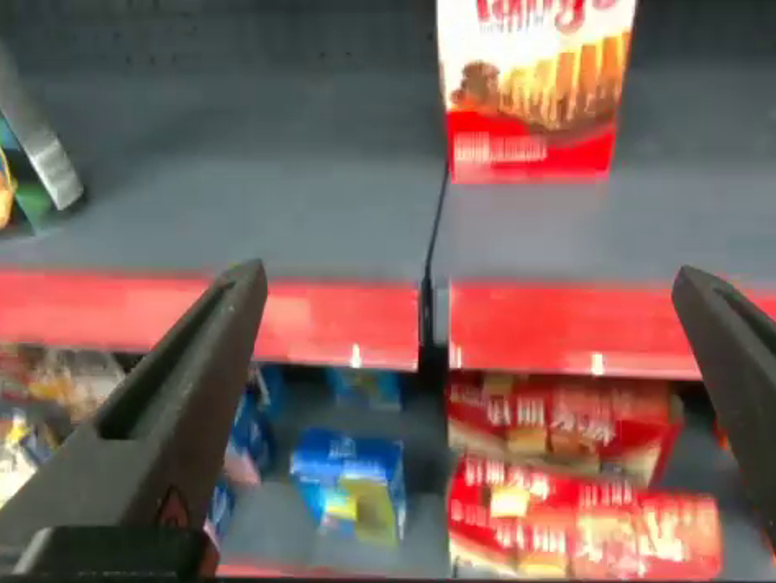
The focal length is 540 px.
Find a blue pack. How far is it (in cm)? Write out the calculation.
Location: (366, 388)
Edge pixels: (331, 387), (401, 391)
Span in pixels = √((401 - 331)² + (391 - 387)²) = 70 px
Real span ≈ 8.9 cm
Distance = focal length · real span / span in pixels = 540 · 8.9 / 70 = 68.7 cm
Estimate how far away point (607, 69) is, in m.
0.292
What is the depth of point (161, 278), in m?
0.288
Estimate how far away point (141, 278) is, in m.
0.288
